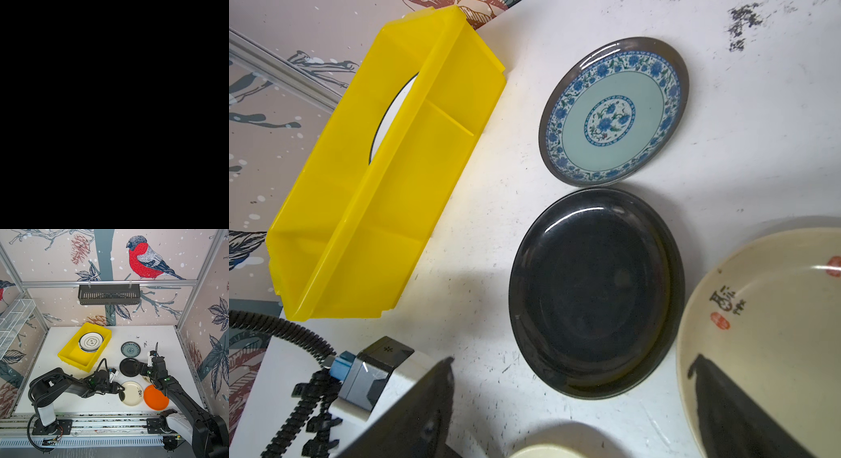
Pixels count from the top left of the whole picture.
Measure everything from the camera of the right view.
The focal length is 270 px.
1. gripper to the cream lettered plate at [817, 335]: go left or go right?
Right
